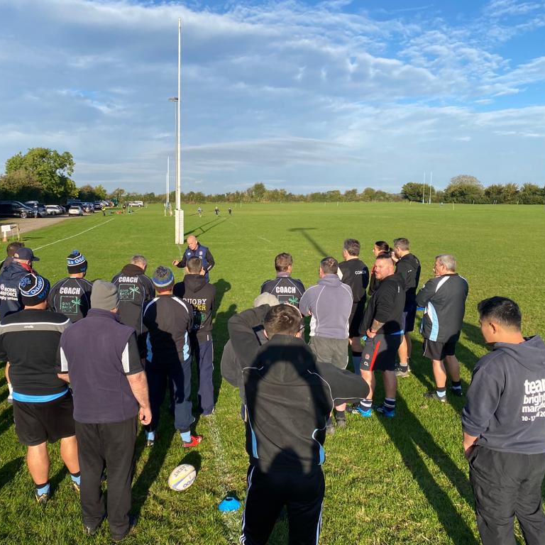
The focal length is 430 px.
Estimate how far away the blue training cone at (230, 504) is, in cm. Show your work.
Edge pixels: (217, 505), (241, 505)
Real span ≈ 21.5 cm
Apparent span = 241 - 217 = 24 px
Distance from the camera = focal length * real span / apparent span = 430 * 21.5 / 24 = 385.2 cm
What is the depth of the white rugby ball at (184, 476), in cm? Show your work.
Edge pixels: (168, 477), (195, 477)
Real span ≈ 27.2 cm
Apparent span = 195 - 168 = 27 px
Distance from the camera = focal length * real span / apparent span = 430 * 27.2 / 27 = 433.2 cm
